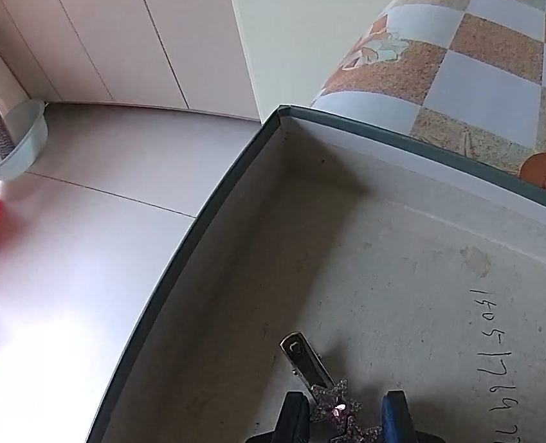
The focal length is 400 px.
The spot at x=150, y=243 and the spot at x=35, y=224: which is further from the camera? The spot at x=35, y=224
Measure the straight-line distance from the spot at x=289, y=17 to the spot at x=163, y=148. 62.8 centimeters
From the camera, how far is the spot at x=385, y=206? 15.9 centimeters
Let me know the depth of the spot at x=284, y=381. 12.8 centimeters
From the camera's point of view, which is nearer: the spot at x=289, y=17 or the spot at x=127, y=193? The spot at x=289, y=17
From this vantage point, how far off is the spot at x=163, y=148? 103.7 centimeters
